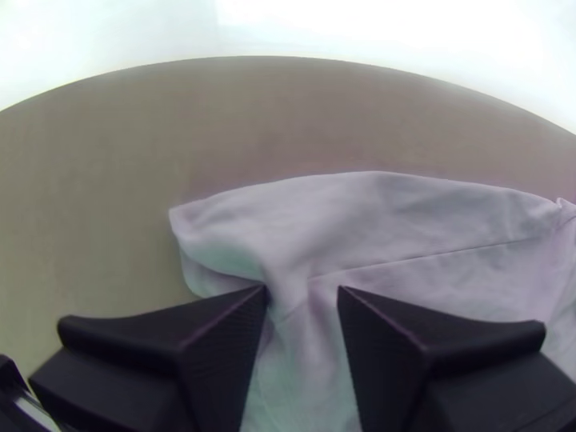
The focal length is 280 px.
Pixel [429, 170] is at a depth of 18 cm.
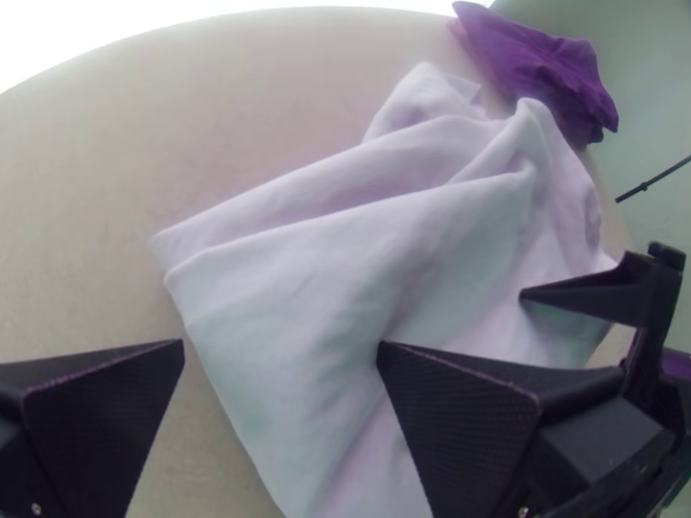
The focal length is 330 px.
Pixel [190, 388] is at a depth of 12 cm.
